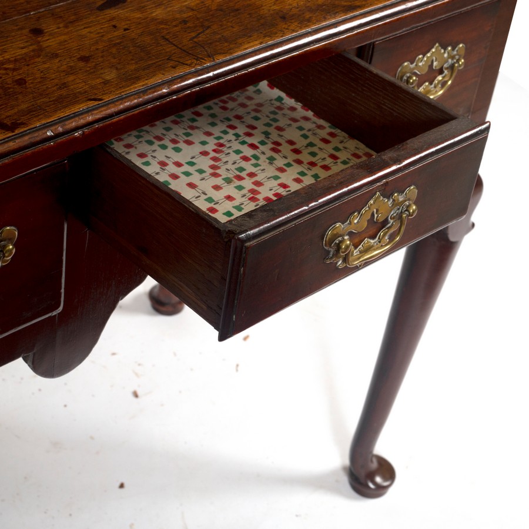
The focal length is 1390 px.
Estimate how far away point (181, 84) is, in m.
1.17
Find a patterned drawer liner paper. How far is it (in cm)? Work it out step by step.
Location: (240, 150)
Opposite edges: (113, 148), (371, 150)
Span in the image = √((371 − 113)² + (150 − 148)²) = 258 px
True span ≈ 24.4 cm
Depth = focal length × true span / span in the image = 1390 × 24.4 / 258 = 131.5 cm
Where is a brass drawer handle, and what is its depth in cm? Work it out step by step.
Location: (360, 223)
Opposite edges: (325, 262), (416, 195)
Span in the image = √((416 − 325)² + (262 − 195)²) = 113 px
True span ≈ 9.9 cm
Depth = focal length × true span / span in the image = 1390 × 9.9 / 113 = 121.8 cm
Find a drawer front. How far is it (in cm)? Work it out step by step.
Location: (324, 266)
Opposite edges: (234, 307), (481, 153)
Span in the image = √((481 − 234)² + (307 − 153)²) = 291 px
True span ≈ 25.0 cm
Depth = focal length × true span / span in the image = 1390 × 25.0 / 291 = 119.4 cm
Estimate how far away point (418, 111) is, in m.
1.27
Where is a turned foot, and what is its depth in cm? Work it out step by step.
Location: (373, 478)
Opposite edges: (352, 489), (392, 467)
Span in the image = √((392 − 352)² + (489 − 467)²) = 46 px
True span ≈ 5.7 cm
Depth = focal length × true span / span in the image = 1390 × 5.7 / 46 = 172.2 cm
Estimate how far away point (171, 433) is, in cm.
177.4
